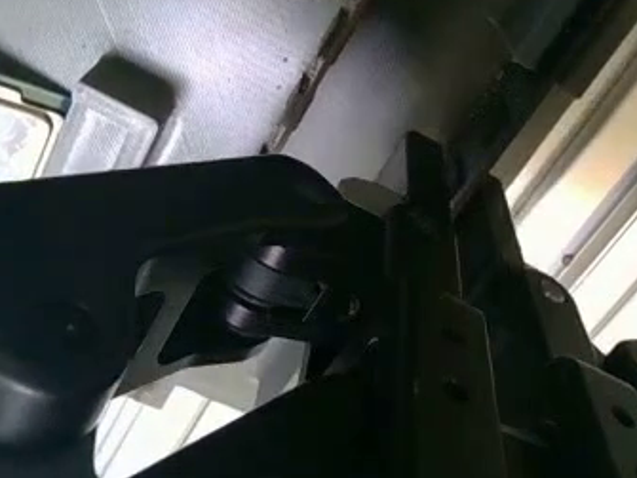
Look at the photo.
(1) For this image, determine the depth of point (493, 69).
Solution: 5.9 in
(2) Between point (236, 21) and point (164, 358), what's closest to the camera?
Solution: point (164, 358)
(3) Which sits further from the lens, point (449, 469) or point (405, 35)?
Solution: point (405, 35)
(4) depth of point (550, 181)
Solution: 6.7 in
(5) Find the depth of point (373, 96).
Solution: 6.0 in
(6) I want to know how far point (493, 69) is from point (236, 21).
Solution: 2.1 in
